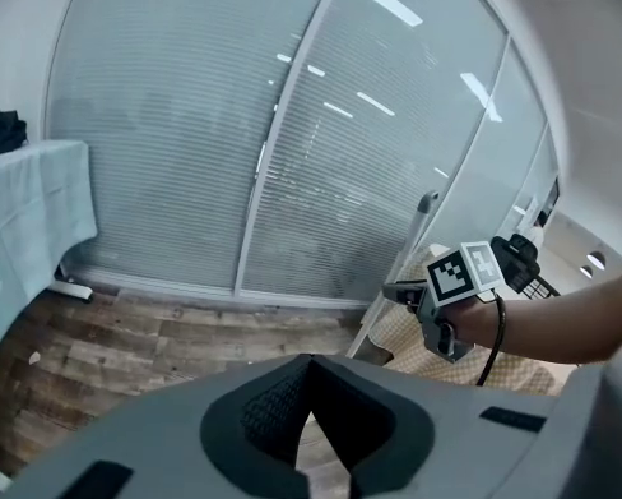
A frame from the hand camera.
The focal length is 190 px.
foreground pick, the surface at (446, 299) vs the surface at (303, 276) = the surface at (446, 299)
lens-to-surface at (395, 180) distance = 37.6 in
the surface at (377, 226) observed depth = 42.7 in
